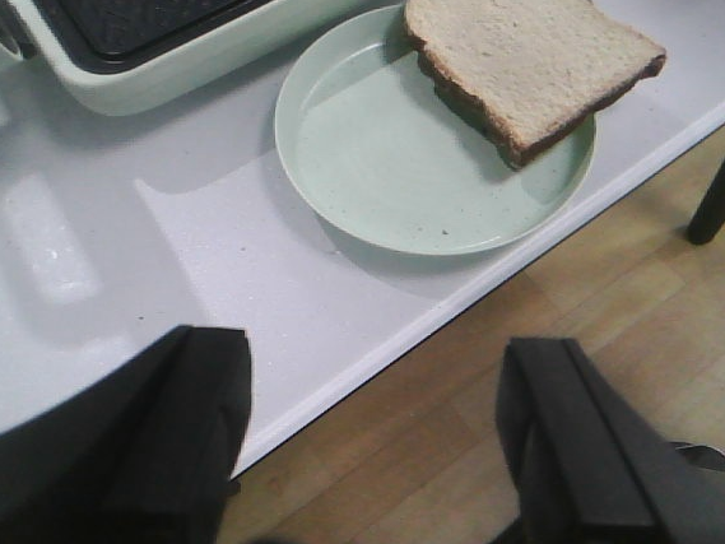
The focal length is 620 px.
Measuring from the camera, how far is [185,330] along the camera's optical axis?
11.2 centimetres

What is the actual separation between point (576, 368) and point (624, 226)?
47.77 inches

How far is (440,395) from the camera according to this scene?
3.559 ft

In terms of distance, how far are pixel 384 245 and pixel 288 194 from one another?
0.07m

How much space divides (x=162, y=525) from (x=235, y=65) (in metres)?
0.34

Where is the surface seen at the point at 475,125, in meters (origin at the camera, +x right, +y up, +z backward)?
(0.068, 0.088, -0.369)

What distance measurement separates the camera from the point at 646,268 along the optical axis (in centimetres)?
117.0

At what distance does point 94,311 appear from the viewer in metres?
0.34

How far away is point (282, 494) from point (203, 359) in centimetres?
99.0

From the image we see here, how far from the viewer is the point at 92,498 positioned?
7.6cm

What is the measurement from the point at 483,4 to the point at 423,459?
81.8cm

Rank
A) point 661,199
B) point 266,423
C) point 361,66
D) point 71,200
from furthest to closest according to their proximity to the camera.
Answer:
point 661,199, point 361,66, point 71,200, point 266,423

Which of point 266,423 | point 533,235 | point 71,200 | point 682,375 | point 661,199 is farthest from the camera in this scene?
point 661,199

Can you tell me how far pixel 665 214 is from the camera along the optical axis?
1.22 meters

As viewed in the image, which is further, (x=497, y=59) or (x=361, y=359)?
(x=497, y=59)

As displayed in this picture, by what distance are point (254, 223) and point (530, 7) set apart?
210 mm

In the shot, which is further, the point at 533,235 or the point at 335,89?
the point at 335,89

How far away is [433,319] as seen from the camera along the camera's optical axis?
1.063ft

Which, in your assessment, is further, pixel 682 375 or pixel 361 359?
pixel 682 375

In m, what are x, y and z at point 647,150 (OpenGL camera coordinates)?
(0.170, 0.072, -0.366)

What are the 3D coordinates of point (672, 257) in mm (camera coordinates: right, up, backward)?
(587, 27, -1176)

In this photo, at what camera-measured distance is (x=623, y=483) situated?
0.08 metres

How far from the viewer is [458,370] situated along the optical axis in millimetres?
1103
